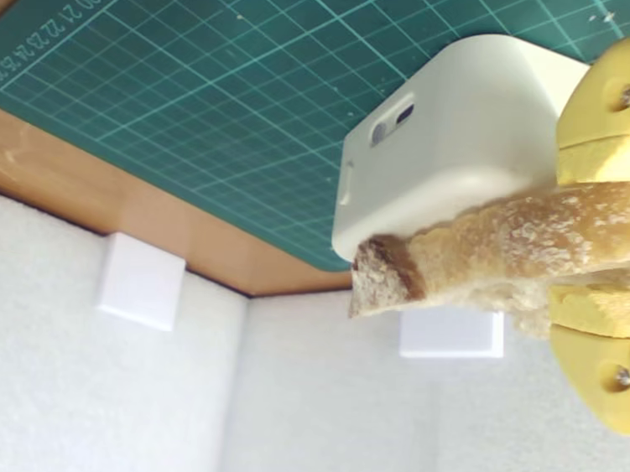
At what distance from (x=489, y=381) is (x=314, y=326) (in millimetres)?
160

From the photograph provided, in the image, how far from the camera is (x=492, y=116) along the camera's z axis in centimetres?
22.3

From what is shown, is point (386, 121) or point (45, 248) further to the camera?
point (45, 248)

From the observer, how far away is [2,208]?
0.43 metres

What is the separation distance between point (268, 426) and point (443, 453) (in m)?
0.16

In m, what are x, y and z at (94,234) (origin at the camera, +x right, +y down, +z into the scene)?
(-0.178, -0.002, 0.490)

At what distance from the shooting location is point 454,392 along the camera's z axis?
1.473 ft

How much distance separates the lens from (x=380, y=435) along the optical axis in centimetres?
47.2

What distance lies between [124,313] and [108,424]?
0.289 feet

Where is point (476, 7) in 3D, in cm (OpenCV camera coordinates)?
(5.4, -7.7, 22.6)

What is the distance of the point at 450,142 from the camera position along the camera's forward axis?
0.23 metres

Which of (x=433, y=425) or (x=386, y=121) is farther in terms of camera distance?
(x=433, y=425)

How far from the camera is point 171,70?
0.903ft

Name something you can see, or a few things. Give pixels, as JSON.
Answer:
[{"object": "bread", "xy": [540, 252]}]

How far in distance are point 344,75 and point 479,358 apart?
0.25m

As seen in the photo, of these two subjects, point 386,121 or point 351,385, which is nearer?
point 386,121

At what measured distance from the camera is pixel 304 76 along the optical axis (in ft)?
0.89

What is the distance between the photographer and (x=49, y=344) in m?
0.45
